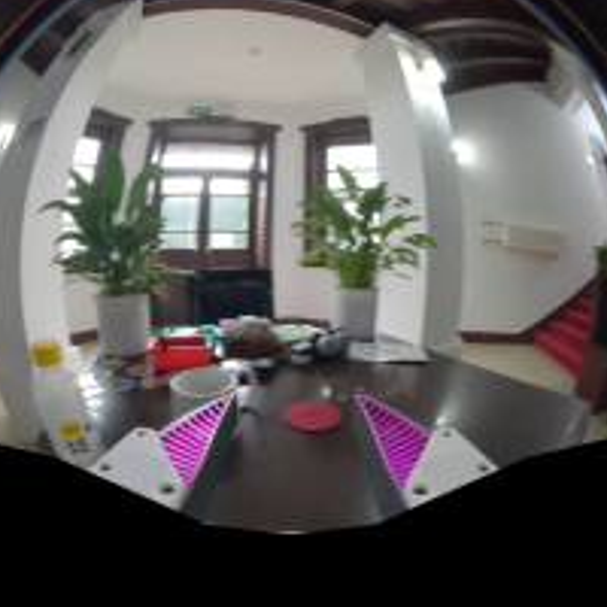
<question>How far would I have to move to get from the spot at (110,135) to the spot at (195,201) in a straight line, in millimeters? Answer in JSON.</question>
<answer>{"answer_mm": 1816}</answer>
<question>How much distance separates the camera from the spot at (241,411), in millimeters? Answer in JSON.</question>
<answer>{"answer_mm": 399}</answer>
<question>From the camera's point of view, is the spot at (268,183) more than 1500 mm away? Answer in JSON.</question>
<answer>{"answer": true}</answer>
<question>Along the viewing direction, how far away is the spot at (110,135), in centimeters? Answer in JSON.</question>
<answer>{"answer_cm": 238.5}</answer>
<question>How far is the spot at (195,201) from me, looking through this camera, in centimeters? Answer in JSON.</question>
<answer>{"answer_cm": 343.1}</answer>
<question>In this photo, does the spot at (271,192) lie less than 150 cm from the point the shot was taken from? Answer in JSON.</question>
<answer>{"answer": false}</answer>
